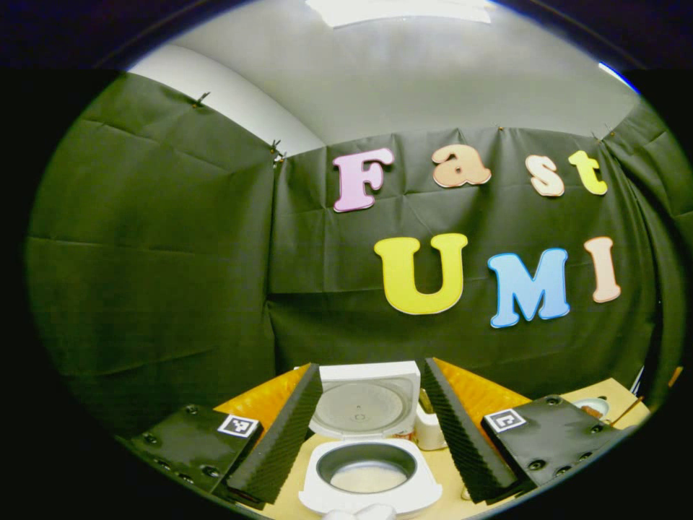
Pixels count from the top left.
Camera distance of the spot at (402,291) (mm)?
It's 863 millimetres away.

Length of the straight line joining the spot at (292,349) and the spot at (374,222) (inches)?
Around 29.3 inches.

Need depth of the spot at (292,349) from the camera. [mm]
965 millimetres.

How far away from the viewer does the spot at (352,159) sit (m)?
The depth is 1.057 metres.

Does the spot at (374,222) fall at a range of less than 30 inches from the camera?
No.

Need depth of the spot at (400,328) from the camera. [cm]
Maybe 84.6 centimetres.

